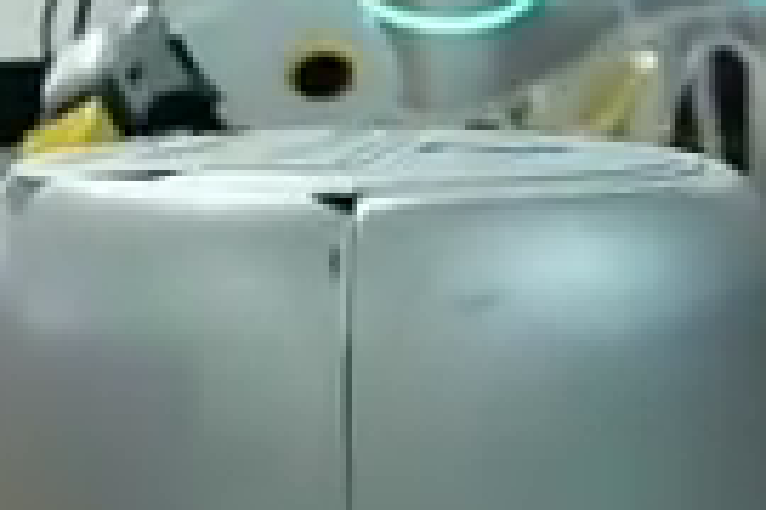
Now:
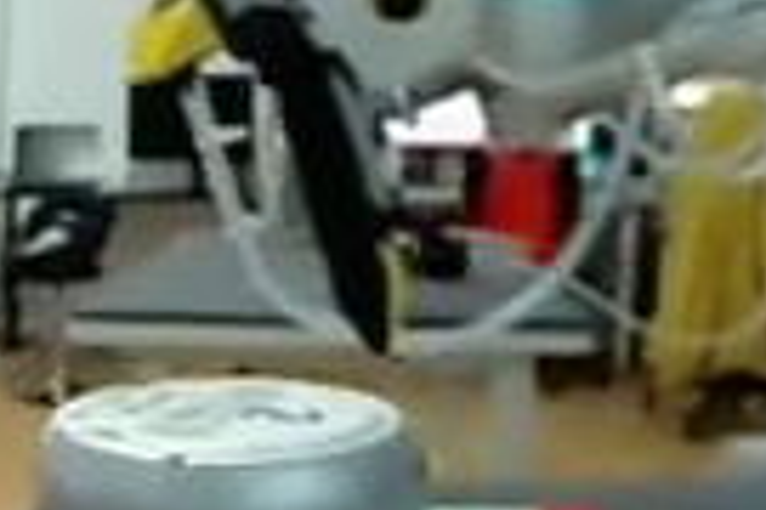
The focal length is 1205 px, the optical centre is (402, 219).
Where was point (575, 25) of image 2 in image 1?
[490, 61]
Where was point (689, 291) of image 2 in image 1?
hidden
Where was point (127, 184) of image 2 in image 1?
out of view
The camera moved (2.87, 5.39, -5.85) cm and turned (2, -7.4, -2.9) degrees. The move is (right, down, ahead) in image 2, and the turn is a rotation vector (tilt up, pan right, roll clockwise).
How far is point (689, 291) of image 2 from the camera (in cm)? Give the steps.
Same point in image 1: hidden, so can't triangulate
Depth ~ 370.3 cm
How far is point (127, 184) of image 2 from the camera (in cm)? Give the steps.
Same point in image 1: out of view, so can't triangulate
Depth ~ 463.5 cm
